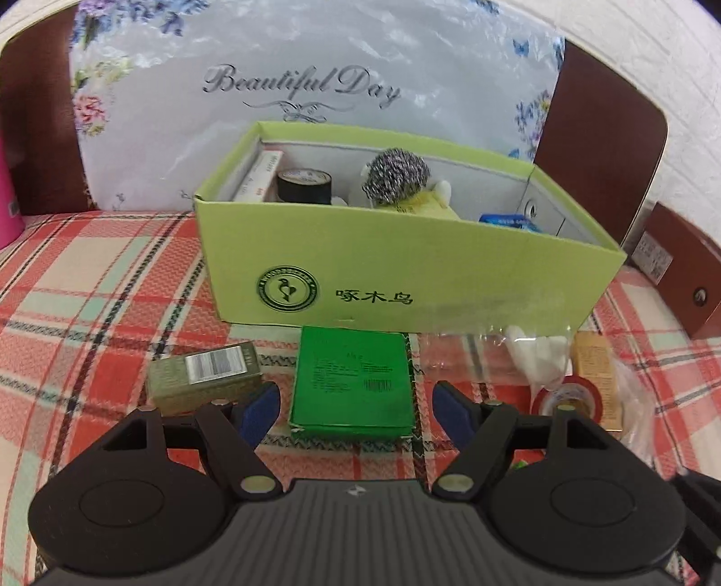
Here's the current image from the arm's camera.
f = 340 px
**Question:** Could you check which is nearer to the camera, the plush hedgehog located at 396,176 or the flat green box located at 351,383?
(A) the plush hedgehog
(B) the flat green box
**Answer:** B

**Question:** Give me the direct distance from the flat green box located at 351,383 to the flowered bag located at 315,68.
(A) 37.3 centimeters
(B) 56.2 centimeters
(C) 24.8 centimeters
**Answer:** C

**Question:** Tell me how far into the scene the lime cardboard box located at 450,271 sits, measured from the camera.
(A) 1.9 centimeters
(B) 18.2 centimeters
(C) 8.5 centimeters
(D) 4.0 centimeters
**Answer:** B

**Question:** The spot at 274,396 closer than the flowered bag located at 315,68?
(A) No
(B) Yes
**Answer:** B

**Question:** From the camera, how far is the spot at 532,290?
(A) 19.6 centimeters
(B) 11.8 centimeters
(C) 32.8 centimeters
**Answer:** A

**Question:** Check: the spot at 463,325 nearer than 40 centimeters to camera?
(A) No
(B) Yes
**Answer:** B

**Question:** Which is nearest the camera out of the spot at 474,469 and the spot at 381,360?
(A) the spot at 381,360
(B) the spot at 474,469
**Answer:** B

